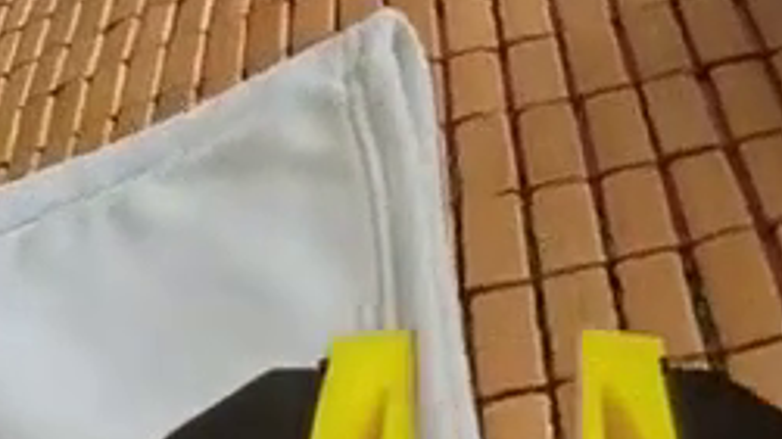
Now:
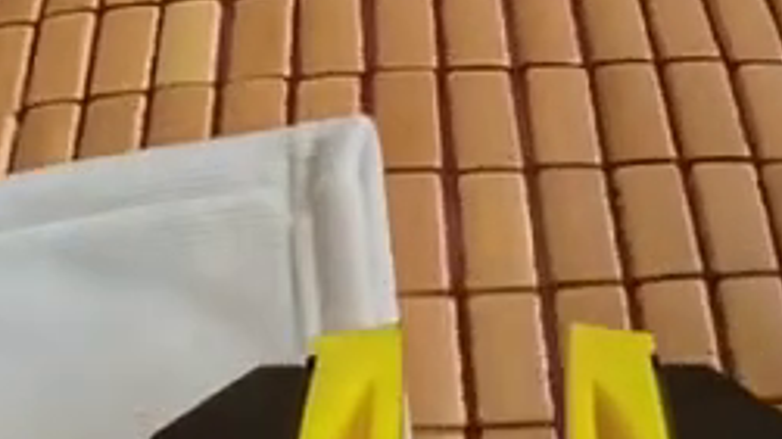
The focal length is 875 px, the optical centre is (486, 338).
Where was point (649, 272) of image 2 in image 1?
out of view
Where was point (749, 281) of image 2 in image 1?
out of view
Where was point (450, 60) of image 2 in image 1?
out of view
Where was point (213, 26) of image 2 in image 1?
out of view
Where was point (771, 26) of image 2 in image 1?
out of view
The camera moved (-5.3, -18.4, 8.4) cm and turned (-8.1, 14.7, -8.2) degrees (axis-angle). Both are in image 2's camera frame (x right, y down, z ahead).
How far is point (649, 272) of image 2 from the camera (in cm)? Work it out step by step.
In image 1: out of view, so can't triangulate
Estimated depth ≈ 23.8 cm
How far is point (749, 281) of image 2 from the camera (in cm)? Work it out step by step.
In image 1: out of view, so can't triangulate
Estimated depth ≈ 23.7 cm
